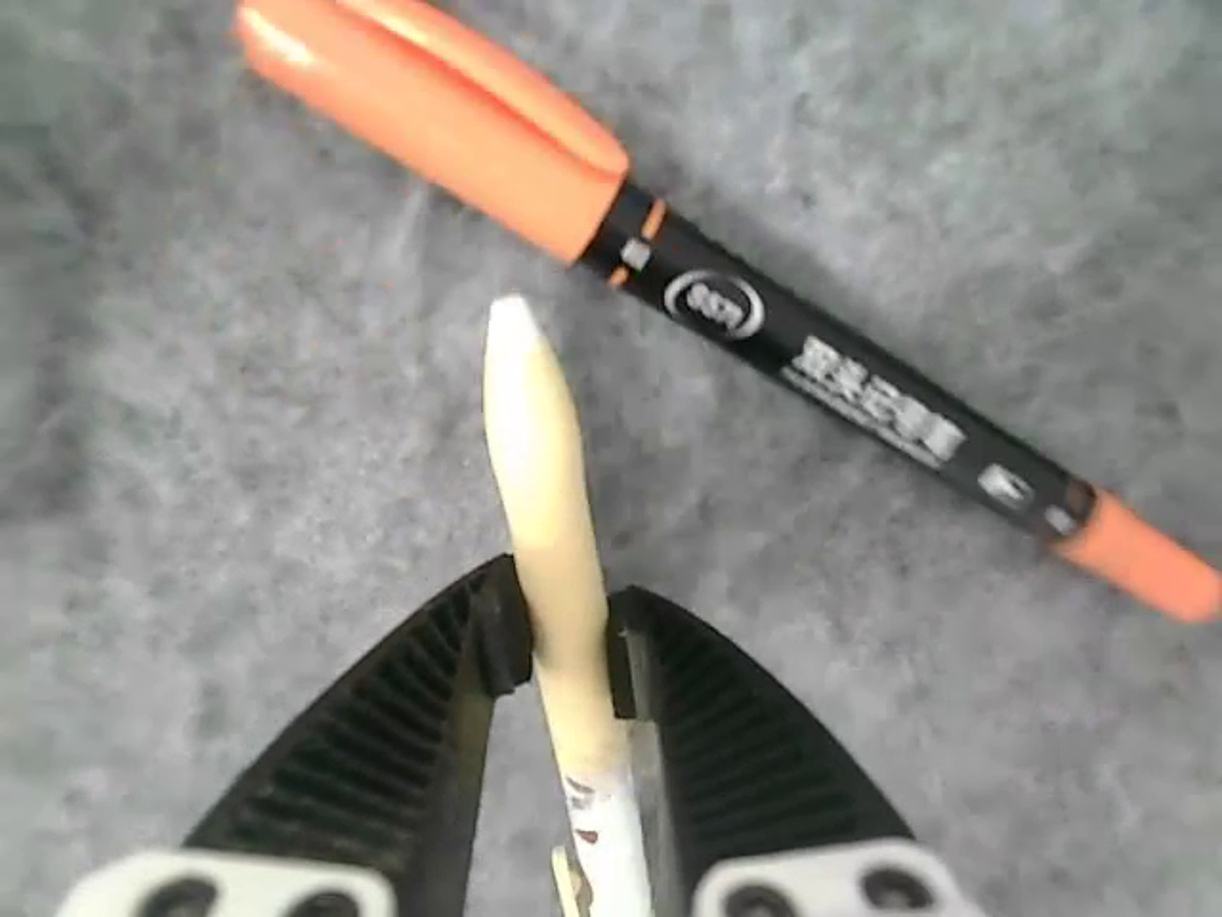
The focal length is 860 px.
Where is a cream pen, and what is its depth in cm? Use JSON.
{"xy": [535, 442], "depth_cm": 10.5}
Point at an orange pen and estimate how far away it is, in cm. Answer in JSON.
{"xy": [728, 314], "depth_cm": 9.8}
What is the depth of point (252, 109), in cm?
10.1
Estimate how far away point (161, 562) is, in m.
0.13
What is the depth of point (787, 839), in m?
0.08
